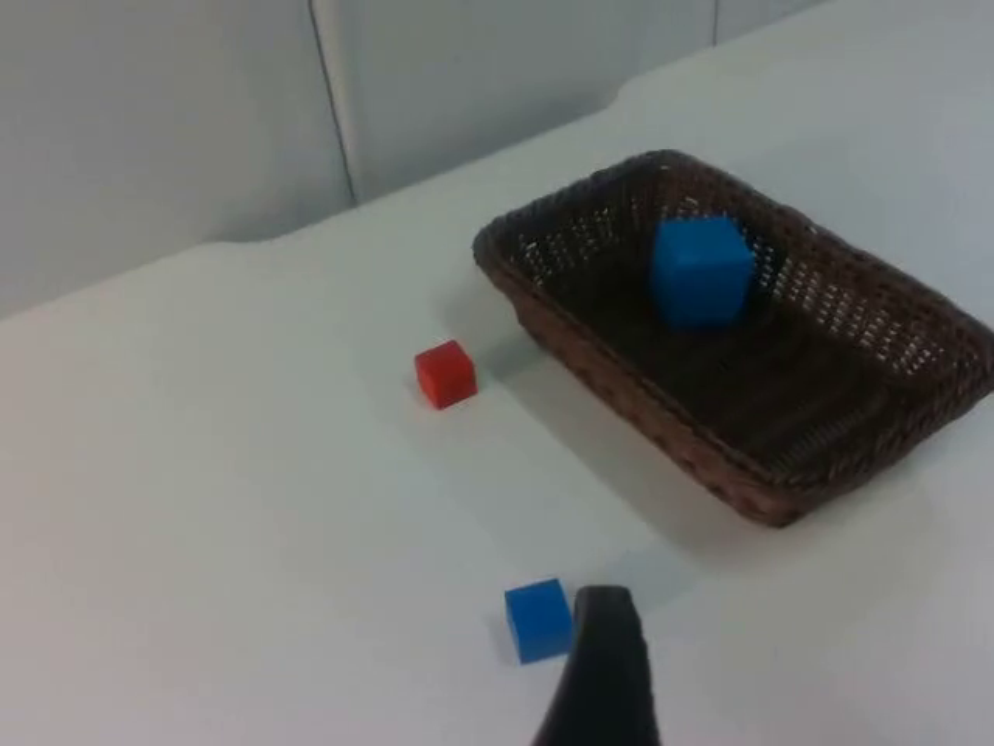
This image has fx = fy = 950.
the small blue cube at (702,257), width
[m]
0.063
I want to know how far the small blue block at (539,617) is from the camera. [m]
0.463
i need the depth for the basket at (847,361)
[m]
0.599
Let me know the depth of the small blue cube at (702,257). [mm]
594
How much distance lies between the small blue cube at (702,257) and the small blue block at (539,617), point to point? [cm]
25.7
